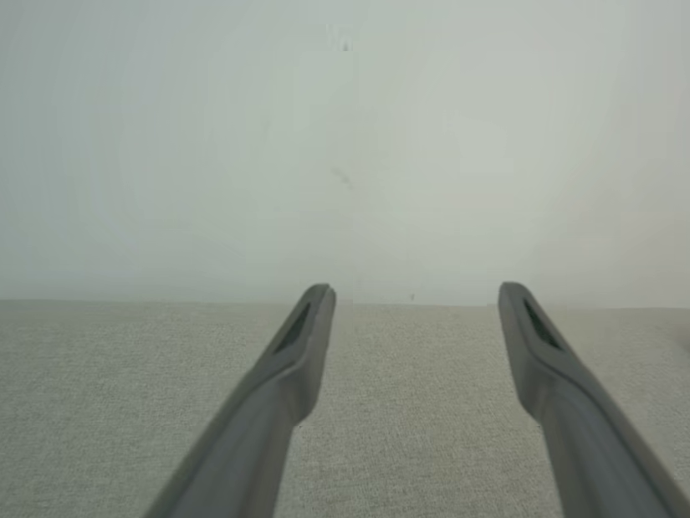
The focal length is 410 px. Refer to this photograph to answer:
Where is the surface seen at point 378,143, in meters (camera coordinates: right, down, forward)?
(0.046, -0.156, 0.549)

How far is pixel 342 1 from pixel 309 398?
51.2 centimetres

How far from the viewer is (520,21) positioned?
509 mm

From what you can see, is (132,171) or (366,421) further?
(132,171)

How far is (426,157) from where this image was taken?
565 millimetres

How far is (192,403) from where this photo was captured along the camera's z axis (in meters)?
0.272

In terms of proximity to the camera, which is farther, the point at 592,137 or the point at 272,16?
the point at 592,137

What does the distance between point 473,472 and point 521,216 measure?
19.13 inches

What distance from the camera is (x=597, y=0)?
0.508 m

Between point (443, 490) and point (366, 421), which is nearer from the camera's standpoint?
point (443, 490)

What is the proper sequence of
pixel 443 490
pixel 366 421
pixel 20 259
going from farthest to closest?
pixel 20 259
pixel 366 421
pixel 443 490

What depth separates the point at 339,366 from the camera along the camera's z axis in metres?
0.316

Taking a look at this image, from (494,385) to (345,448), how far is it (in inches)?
5.27

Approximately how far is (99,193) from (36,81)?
0.130m

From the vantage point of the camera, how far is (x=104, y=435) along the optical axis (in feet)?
0.803

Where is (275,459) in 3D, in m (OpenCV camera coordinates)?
(-0.012, 0.034, 0.072)

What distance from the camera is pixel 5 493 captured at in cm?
21.0

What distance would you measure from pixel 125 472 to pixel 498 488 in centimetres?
20.3

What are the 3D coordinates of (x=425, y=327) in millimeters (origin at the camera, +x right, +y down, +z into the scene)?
(78, 66, 386)

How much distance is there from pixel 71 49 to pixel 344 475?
0.507 meters

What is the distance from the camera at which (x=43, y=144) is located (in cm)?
50.0

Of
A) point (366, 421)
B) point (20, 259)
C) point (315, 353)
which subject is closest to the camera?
point (315, 353)

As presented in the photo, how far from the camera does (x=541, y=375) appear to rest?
71 millimetres
